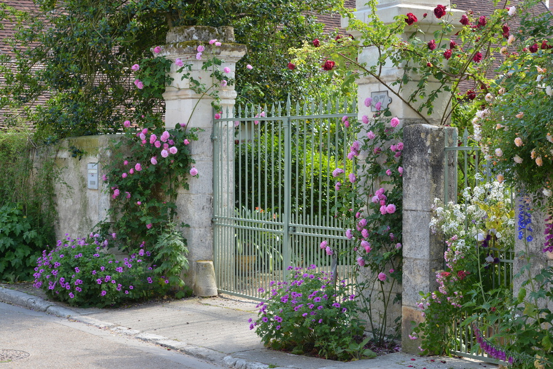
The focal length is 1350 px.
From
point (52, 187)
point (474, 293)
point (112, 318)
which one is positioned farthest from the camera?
point (52, 187)

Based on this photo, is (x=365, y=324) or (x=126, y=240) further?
(x=126, y=240)

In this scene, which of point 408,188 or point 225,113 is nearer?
point 408,188

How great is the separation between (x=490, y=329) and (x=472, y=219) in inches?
33.2

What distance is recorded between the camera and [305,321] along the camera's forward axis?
10.6 metres

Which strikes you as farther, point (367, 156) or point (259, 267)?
point (259, 267)

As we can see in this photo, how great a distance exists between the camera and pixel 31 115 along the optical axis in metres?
20.7

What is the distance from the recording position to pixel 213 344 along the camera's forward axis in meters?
11.9

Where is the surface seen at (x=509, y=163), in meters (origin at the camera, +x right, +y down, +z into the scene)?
(1.50, -0.14, 8.71)

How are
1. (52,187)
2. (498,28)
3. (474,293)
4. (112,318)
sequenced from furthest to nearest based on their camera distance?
(52,187)
(112,318)
(498,28)
(474,293)

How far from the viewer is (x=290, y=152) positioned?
1423cm

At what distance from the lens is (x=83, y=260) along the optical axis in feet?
50.1

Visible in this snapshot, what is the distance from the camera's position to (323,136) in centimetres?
2103

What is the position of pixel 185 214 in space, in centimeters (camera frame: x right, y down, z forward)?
(-111, 37, 1637)

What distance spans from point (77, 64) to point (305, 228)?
5570 millimetres

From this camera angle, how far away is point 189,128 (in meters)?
16.2

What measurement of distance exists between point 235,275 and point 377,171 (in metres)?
4.46

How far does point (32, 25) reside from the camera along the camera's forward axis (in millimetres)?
18891

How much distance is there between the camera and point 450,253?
10.2 metres

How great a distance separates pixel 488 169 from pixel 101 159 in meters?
7.70

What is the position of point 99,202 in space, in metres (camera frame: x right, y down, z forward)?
(-2.22, 0.23, 16.94)

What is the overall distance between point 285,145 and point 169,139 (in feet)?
7.24

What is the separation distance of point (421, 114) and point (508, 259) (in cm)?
231
